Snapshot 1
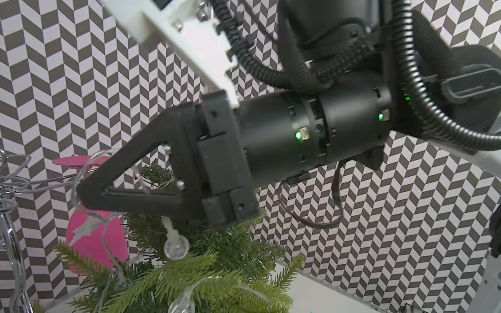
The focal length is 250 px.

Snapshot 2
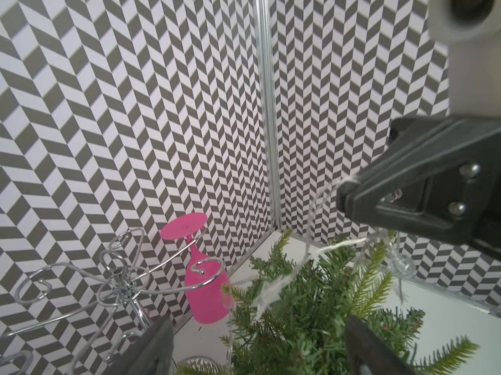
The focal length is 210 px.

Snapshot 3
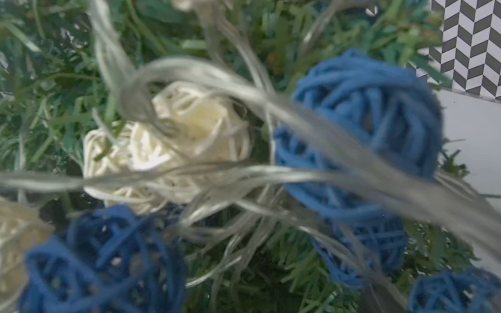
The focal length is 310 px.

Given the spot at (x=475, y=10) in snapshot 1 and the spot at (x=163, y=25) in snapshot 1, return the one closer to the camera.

the spot at (x=163, y=25) in snapshot 1

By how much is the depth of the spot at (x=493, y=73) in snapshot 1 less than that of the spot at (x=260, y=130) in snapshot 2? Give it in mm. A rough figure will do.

525 millimetres

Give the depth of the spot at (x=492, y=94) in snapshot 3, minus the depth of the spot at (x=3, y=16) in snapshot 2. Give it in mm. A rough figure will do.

307 millimetres

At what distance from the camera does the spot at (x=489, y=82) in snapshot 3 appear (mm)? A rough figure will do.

537 millimetres

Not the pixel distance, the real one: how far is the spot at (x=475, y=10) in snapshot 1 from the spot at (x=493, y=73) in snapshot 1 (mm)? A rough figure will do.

500 millimetres

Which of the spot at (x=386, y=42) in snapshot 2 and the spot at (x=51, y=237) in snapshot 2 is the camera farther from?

the spot at (x=386, y=42) in snapshot 2

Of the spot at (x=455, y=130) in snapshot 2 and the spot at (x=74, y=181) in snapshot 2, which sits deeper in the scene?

the spot at (x=74, y=181) in snapshot 2

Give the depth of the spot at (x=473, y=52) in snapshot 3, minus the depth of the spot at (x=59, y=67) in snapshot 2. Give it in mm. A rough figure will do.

243 millimetres

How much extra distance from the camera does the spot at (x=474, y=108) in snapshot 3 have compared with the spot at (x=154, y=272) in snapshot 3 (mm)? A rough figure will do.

484 millimetres

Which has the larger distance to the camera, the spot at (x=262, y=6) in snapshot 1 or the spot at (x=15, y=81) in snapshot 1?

the spot at (x=262, y=6) in snapshot 1

